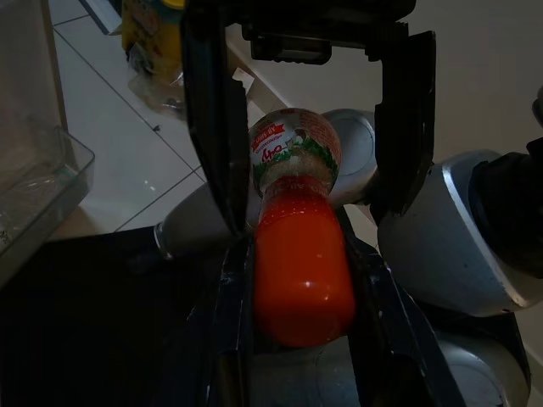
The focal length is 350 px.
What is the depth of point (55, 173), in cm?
45.7
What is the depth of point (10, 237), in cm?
39.3
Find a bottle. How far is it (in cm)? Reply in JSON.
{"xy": [304, 298], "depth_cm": 7.9}
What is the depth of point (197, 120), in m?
0.109
